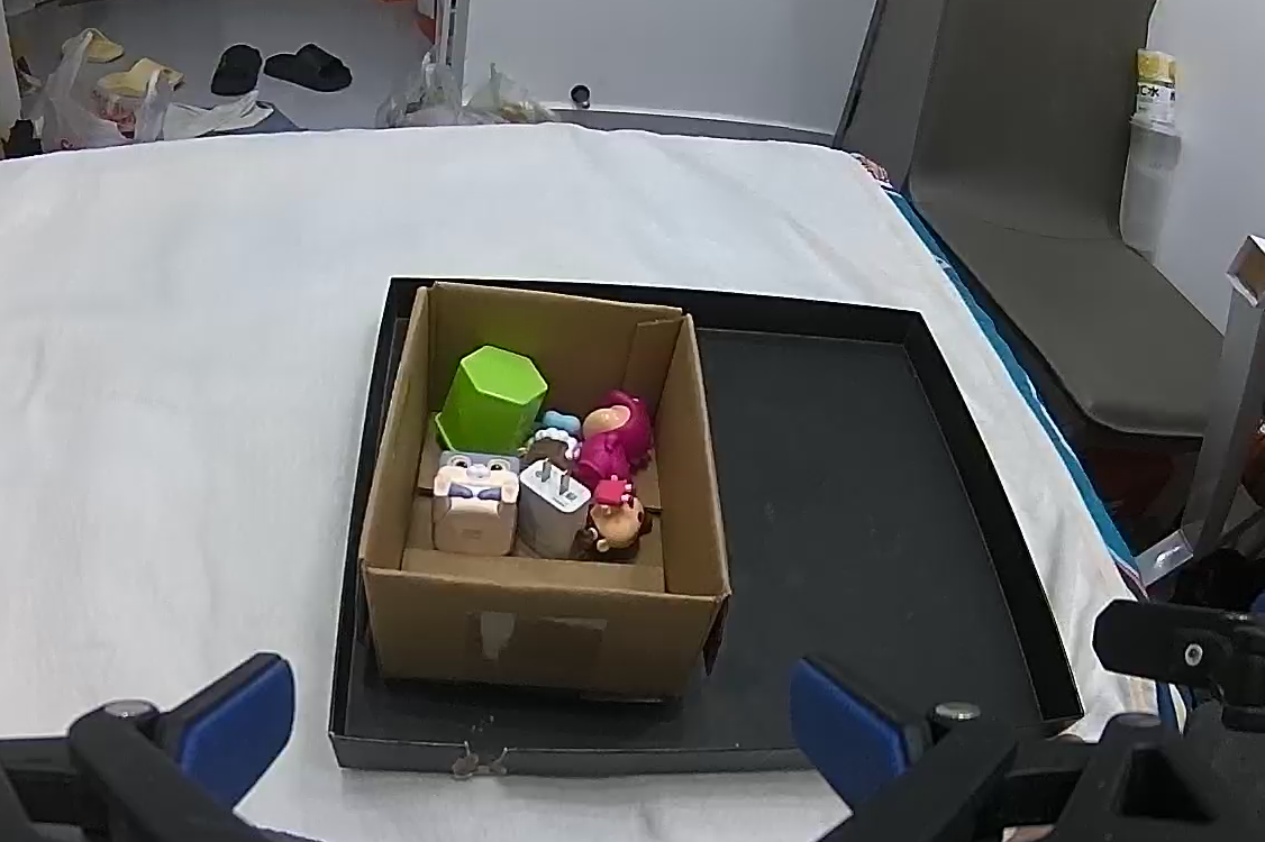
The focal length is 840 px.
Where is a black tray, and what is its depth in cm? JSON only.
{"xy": [876, 543], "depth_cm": 49.3}
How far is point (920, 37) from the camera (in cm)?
143.1
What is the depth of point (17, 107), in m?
1.580
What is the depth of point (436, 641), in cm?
35.1
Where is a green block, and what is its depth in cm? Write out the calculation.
Location: (496, 396)
Edges: (449, 388), (534, 422)
Apparent span = √((534 - 449)² + (422 - 388)²) = 92 px
Actual span ≈ 4.9 cm
Distance from the camera = focal length · actual span / apparent span = 840 · 4.9 / 92 = 44.7 cm
